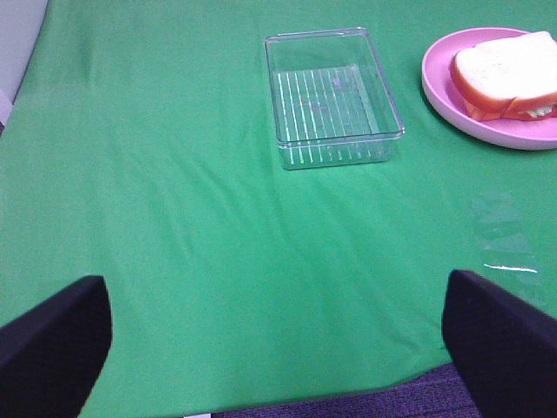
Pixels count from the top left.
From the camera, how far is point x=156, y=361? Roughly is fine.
about 36 cm
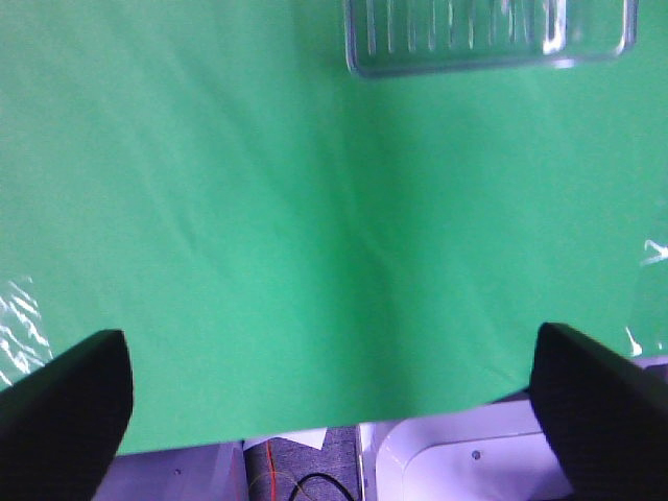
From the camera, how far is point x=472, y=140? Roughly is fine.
about 30 cm
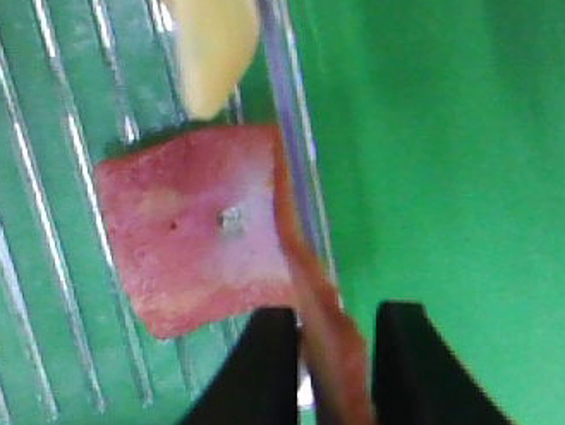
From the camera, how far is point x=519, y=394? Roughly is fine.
about 20 cm
